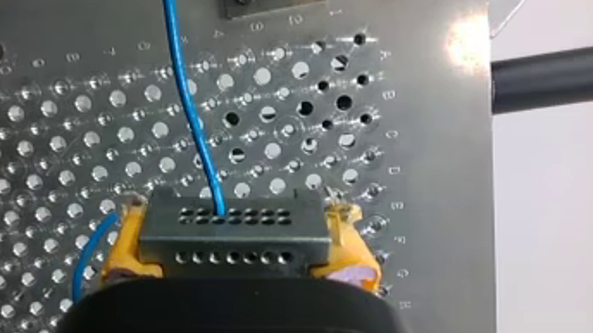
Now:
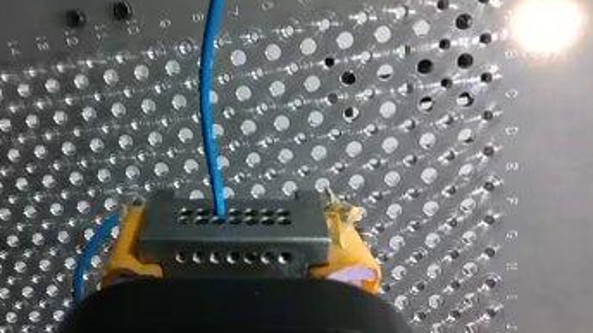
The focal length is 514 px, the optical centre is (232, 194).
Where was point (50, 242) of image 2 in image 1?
out of view
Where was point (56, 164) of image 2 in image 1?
out of view
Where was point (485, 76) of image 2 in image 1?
[366, 117]
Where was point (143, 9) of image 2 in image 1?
[14, 49]
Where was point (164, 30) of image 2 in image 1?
[38, 69]
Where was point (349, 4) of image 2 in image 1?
[226, 45]
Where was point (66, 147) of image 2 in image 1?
out of view
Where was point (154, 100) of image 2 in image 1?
[32, 143]
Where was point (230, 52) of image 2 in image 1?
[109, 93]
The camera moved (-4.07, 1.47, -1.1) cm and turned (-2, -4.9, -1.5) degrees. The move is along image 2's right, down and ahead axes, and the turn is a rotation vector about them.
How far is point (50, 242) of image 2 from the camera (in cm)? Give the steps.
Same point in image 1: out of view, so can't triangulate
Depth ~ 36.4 cm
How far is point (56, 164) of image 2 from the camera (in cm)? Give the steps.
Same point in image 1: out of view, so can't triangulate
Depth ~ 34.5 cm
